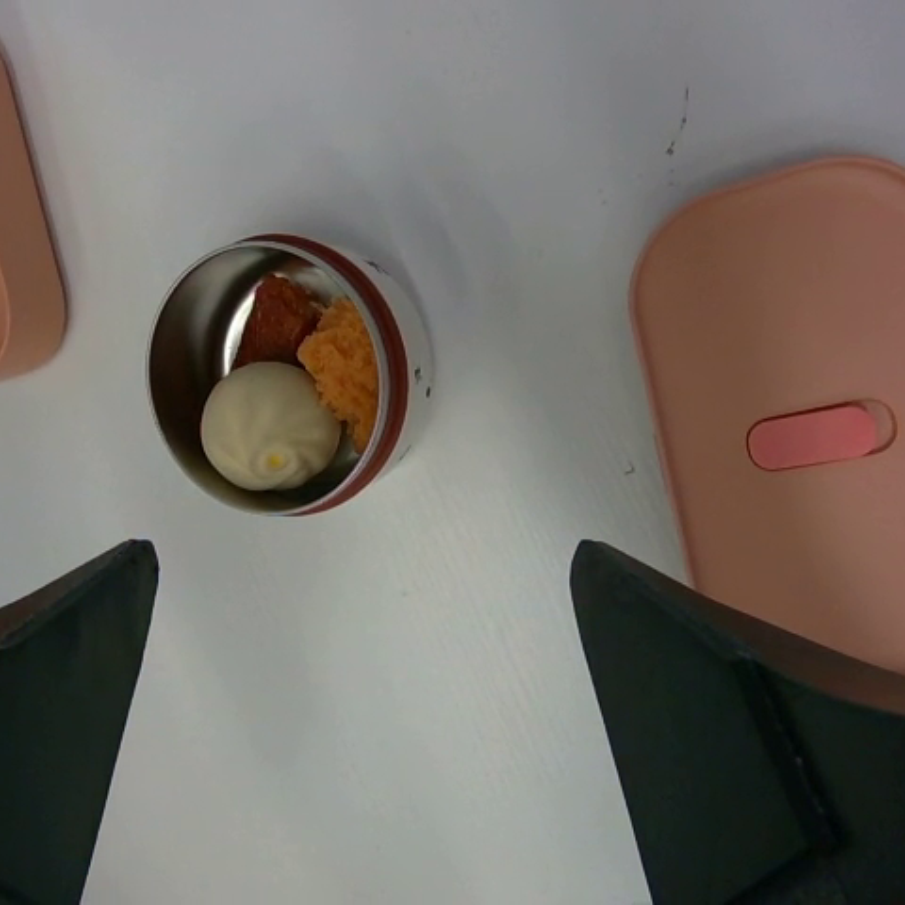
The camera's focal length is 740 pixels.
[request] Quick one, camera's view: which side of the pink lid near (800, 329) is farther from the gripper, right or left?
[reply] right
[request] Which direction, right or left, would the pink lid travel in this view if relocated farther from the gripper on the same side?
[reply] right
